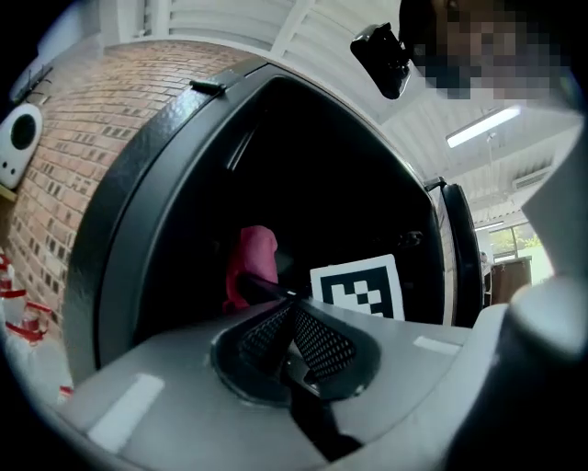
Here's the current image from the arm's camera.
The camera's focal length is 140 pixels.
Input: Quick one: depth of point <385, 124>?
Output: 1255 mm.
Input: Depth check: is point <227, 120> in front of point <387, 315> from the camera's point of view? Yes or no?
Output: Yes.
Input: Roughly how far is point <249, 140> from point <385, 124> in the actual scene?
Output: It comes to 2056 mm.
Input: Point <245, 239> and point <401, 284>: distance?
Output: Just about 276 mm.
